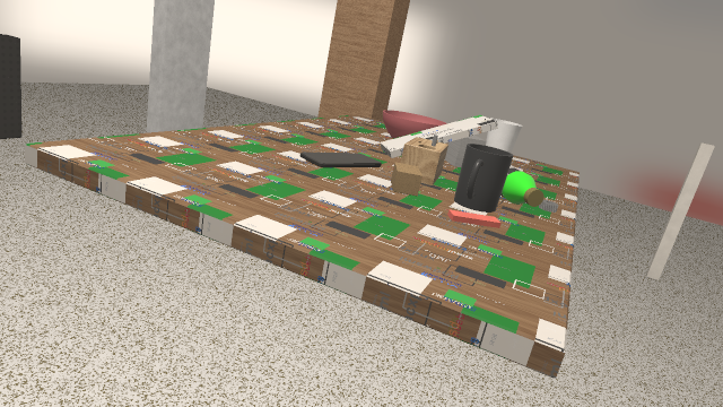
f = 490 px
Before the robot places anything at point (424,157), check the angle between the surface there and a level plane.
90°
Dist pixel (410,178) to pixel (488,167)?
5 inches
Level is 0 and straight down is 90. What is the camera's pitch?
17°
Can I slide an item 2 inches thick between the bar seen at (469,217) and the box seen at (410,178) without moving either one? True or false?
true
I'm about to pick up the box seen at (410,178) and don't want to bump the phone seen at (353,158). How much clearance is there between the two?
3 inches
